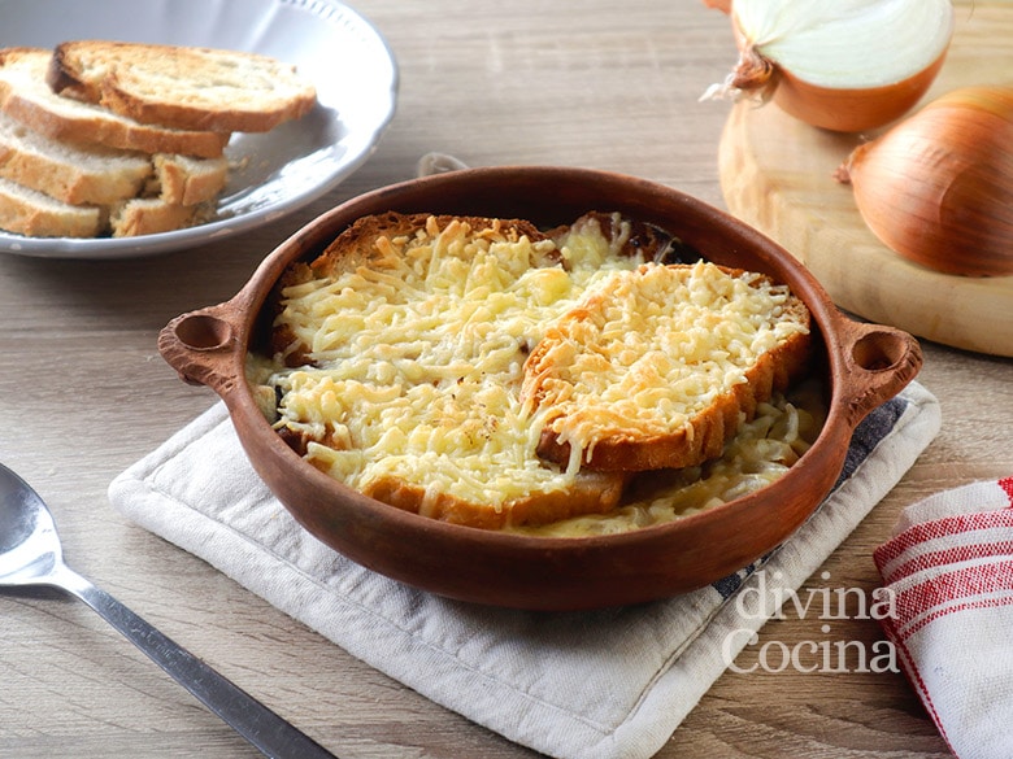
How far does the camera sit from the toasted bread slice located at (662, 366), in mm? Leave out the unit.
531
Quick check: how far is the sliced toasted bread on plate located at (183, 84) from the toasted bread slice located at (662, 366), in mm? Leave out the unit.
297
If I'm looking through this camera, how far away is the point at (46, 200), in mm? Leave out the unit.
680
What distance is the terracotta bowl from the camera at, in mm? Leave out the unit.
477
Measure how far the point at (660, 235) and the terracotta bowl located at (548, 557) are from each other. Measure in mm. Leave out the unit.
163
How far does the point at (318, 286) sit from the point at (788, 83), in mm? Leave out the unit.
234
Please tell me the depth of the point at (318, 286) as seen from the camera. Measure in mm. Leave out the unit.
563
